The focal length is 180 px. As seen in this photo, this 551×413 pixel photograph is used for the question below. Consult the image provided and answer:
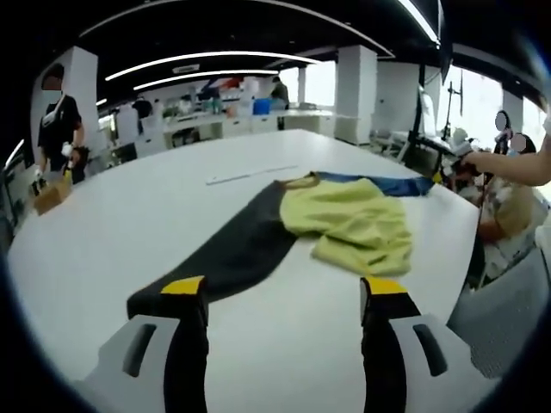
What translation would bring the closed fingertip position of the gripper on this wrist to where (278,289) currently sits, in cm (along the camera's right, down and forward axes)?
(-0.4, 6.0, 9.1)

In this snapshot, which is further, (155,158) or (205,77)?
(205,77)

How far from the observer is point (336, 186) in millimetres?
449

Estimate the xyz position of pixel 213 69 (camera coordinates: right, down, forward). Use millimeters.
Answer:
(-2296, -4412, 4527)

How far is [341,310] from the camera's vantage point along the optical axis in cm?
18.5

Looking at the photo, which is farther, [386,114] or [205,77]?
[205,77]

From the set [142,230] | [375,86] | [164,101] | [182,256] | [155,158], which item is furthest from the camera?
[164,101]

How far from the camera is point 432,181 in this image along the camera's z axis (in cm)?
43.2

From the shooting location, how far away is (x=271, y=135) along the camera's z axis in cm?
102.4

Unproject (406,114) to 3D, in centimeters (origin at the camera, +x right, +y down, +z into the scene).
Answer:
(289.4, -206.0, 319.6)

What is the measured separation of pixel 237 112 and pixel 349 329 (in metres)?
2.618

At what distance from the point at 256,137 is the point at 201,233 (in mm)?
807

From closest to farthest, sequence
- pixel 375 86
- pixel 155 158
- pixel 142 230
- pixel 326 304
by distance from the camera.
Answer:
pixel 326 304
pixel 142 230
pixel 155 158
pixel 375 86

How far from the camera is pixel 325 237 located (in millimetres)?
283

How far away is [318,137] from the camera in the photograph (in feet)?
3.329

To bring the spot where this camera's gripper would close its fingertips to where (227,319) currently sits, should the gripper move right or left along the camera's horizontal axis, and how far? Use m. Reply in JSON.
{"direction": "left", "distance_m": 0.062}

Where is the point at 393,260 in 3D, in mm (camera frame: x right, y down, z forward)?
(173, 90, 238)

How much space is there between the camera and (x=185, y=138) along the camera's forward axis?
4.034m

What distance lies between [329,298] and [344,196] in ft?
0.804

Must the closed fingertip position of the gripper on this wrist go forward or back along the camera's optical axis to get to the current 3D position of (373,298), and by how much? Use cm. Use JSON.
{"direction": "back", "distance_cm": 4.4}

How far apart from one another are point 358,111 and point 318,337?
4289 mm

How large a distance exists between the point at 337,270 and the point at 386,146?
3218mm

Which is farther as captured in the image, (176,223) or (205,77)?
(205,77)

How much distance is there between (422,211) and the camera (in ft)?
1.199

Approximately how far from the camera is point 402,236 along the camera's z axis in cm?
26.9

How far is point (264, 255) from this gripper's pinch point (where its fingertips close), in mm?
142

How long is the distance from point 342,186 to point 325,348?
1.192ft
